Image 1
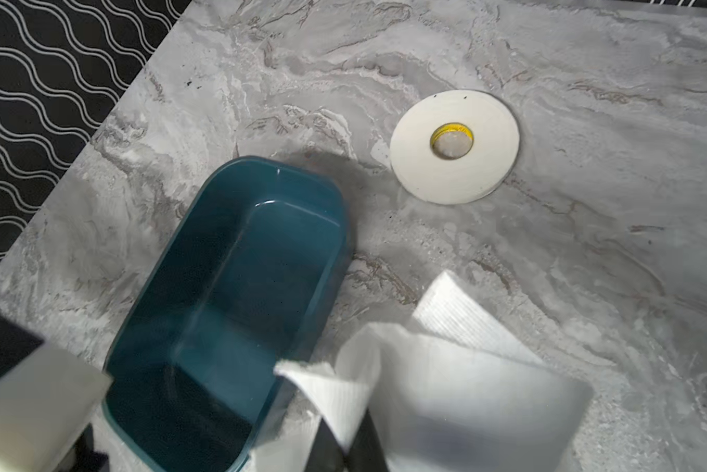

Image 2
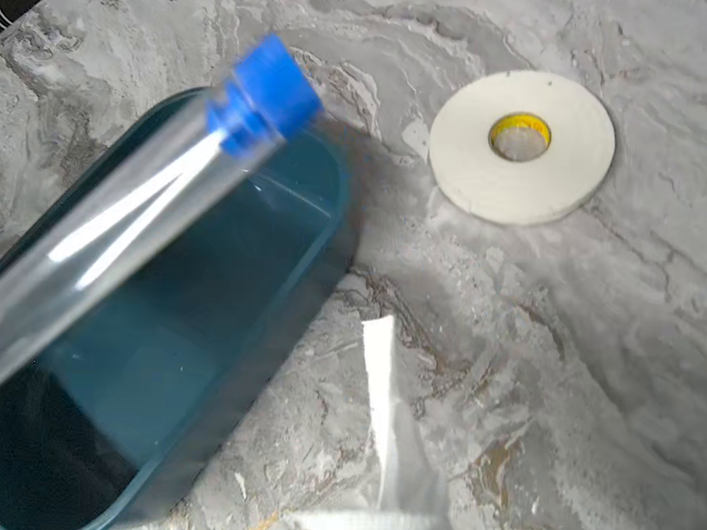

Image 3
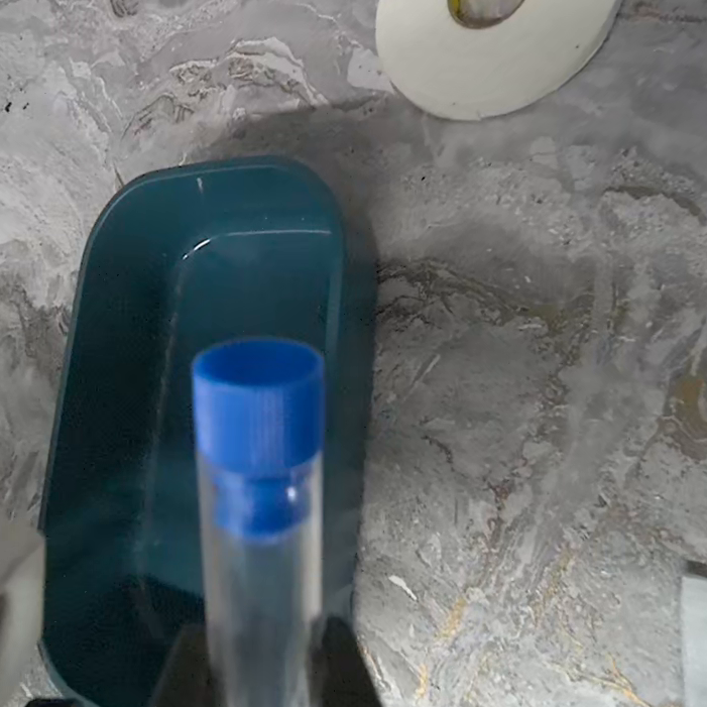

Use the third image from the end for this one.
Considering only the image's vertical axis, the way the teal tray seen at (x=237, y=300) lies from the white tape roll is down.
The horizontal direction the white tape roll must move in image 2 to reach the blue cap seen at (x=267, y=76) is left.
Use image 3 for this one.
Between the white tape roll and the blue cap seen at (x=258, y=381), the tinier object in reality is the blue cap.
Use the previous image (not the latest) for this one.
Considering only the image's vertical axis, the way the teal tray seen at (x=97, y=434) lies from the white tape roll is down.
